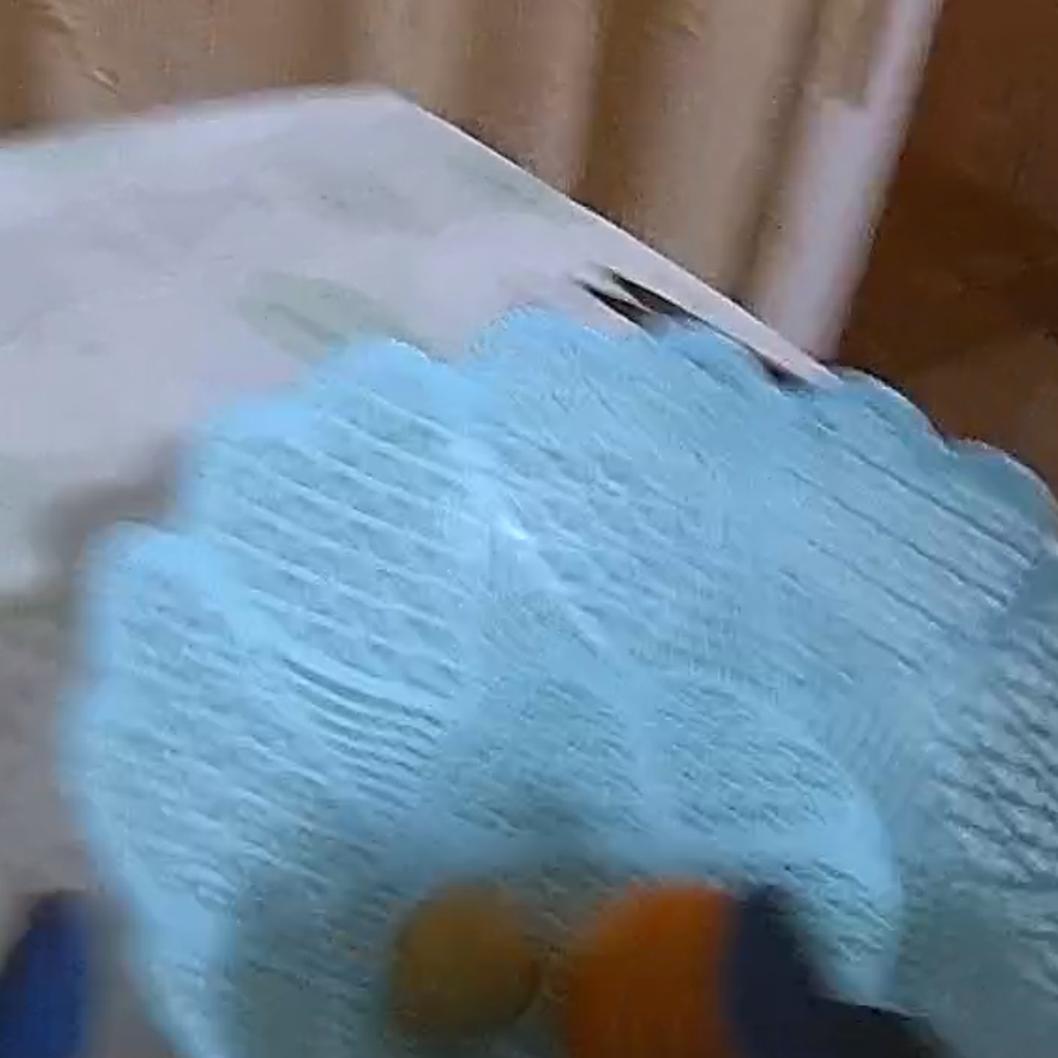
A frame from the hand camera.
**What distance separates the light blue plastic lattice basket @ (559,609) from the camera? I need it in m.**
Around 0.265 meters

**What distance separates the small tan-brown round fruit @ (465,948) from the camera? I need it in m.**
Around 0.189 meters

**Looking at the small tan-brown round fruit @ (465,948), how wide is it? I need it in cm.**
Around 2.6 centimeters

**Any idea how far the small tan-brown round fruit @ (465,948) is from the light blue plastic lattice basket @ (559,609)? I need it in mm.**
Around 99 millimeters

